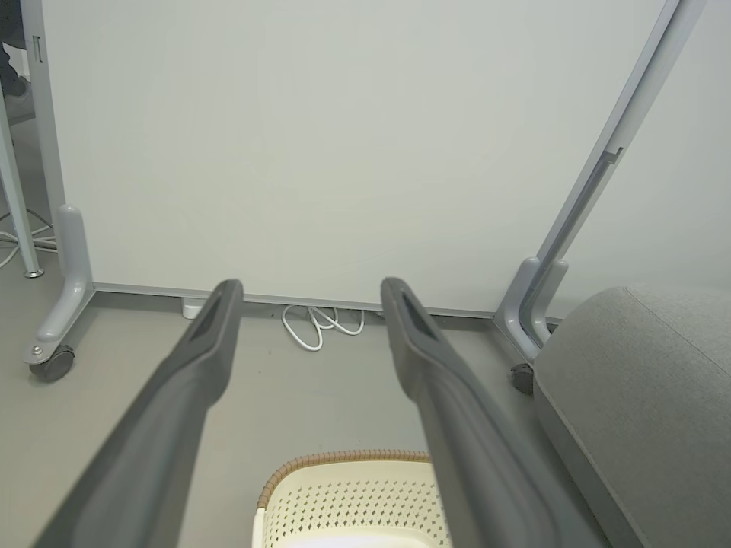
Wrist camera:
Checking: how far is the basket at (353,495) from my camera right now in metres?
0.482 meters
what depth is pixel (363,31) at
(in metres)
0.558 meters
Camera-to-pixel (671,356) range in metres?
0.510 meters
